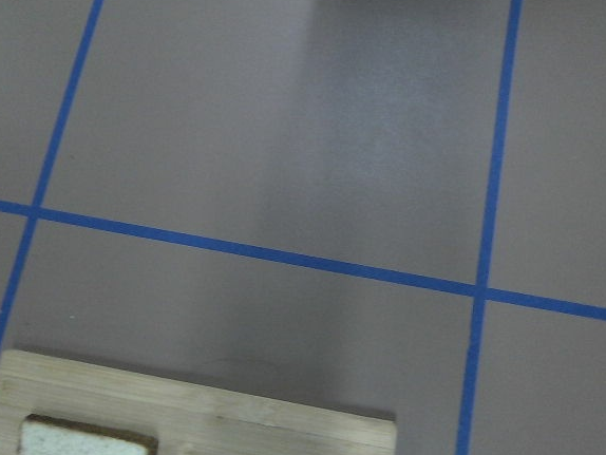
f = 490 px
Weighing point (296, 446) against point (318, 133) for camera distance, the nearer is point (296, 446).
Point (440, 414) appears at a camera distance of 39.0cm.
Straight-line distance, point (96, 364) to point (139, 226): 12.5cm.
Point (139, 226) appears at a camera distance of 44.3cm.
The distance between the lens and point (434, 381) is 39.6cm.
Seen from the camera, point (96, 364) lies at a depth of 41.7cm.
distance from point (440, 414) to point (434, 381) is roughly 2.6cm
